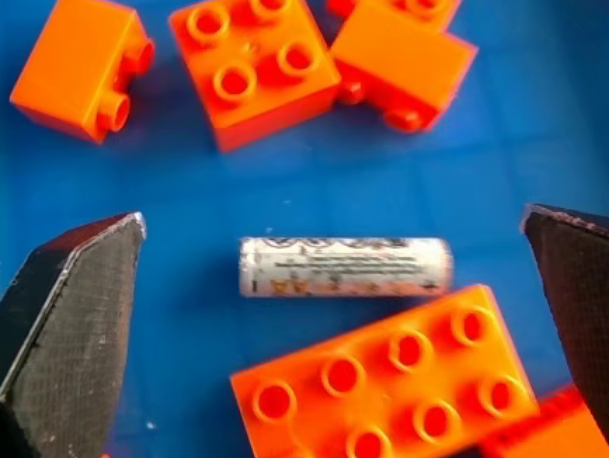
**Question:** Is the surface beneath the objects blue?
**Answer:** Yes, the surface is blue.

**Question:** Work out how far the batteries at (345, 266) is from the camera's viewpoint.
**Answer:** Approximately 0.122 metres.

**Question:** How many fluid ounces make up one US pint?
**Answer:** One US pint is 16 US fluid ounces.

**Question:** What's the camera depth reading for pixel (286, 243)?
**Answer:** The camera is 0.124 metres from pixel (286, 243).

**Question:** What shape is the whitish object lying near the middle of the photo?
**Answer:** A cylinder

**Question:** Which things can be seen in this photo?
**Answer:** There is a battery, several orange toy bricks and two dark gripper fingers.

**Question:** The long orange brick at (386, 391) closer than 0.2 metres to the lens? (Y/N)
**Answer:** Y

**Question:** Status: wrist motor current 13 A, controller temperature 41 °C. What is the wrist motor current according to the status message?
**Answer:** 13 A

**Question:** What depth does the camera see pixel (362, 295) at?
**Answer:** Close to 0.126 metres.

